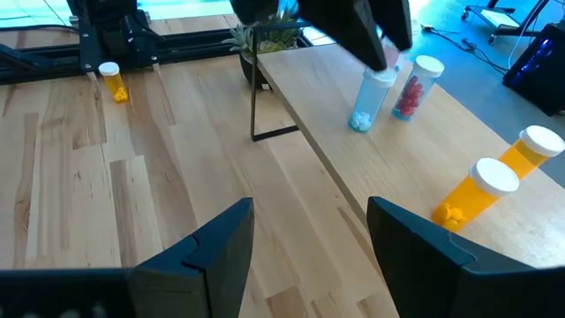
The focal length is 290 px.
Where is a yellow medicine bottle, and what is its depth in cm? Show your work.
Position in the image: (109, 69)
Edges: (105, 61), (125, 101)
Apparent span = sqrt((125 - 105)^2 + (101 - 61)^2) = 45 px
Real span: about 6.6 cm
Depth = focal length * real span / apparent span = 290 * 6.6 / 45 = 42.5 cm
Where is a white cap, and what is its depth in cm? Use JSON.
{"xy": [542, 140], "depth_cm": 20.5}
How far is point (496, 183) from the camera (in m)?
0.173
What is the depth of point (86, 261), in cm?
30.7
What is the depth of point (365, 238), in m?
0.367
